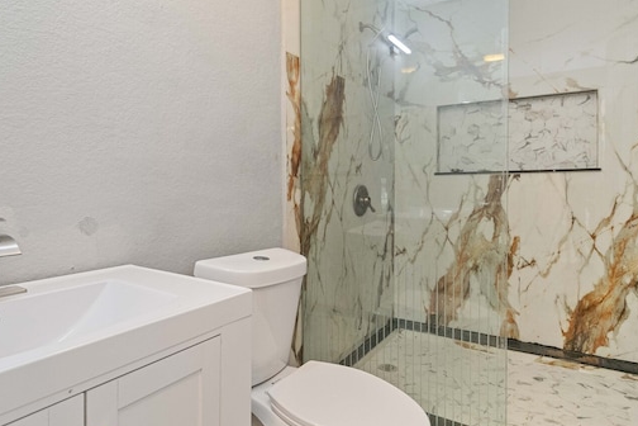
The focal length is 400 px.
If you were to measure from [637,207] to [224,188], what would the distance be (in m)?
2.36

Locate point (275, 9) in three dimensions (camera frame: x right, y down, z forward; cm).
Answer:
(-19, -89, 170)

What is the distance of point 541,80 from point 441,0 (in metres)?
1.15

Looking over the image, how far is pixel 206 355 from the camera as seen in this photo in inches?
32.4

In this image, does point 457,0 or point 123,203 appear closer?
point 123,203

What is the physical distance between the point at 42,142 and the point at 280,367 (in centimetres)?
101

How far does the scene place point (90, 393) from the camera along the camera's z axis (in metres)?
0.62

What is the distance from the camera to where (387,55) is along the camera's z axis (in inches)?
78.6

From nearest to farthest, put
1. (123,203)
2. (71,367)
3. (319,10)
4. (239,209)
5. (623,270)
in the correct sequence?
(71,367), (123,203), (239,209), (319,10), (623,270)

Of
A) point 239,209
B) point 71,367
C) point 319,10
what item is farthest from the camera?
point 319,10

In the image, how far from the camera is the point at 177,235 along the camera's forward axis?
1.29 metres

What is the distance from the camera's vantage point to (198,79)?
133cm

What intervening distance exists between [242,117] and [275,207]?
419 millimetres

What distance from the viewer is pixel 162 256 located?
1246 millimetres

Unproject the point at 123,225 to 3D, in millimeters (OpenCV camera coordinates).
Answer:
(-572, 35, 1125)

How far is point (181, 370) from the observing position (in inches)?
30.2

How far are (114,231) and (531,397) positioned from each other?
2130mm

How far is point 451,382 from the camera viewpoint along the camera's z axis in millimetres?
1747

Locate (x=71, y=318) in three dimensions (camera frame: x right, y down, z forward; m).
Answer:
(-0.58, 0.25, 0.90)

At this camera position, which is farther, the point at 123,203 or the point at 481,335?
the point at 481,335

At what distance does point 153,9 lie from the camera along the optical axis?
1174mm

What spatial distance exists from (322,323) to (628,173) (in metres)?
1.98

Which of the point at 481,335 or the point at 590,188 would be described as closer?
the point at 481,335
